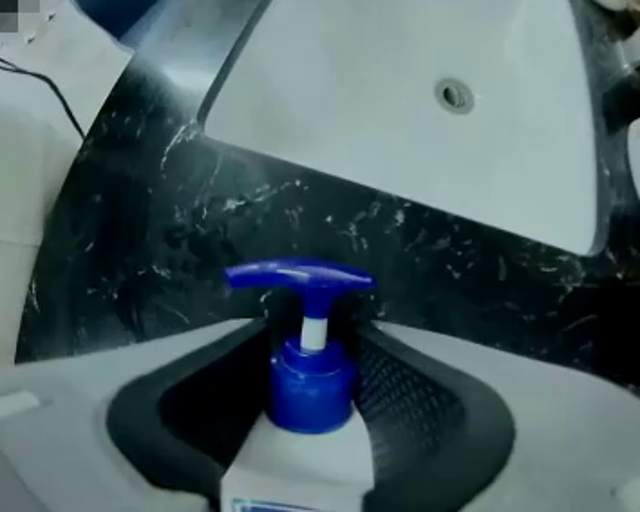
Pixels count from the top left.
I want to know how far the black marble counter at (284, 210) is from the camera. (in cm)
14.6
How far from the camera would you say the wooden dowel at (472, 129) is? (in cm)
Not in view.
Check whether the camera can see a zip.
No.
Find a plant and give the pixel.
Not in view.
